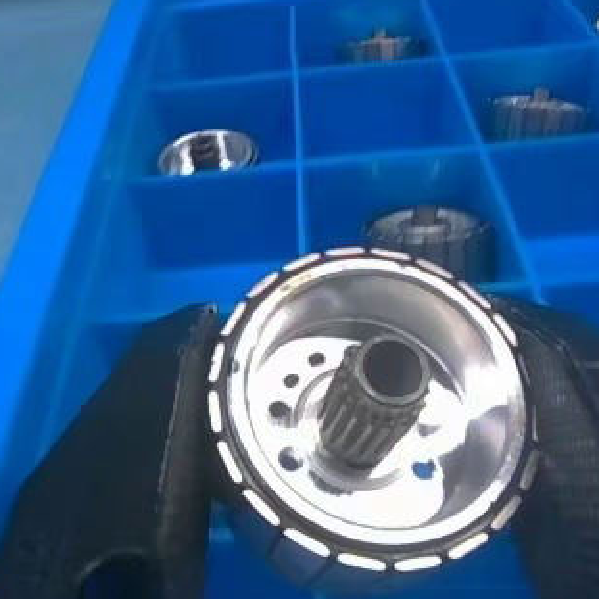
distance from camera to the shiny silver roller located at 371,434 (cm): 8.0
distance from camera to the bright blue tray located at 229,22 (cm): 29.7
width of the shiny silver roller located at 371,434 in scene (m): 0.035
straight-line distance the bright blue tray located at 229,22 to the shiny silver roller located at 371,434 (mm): 245
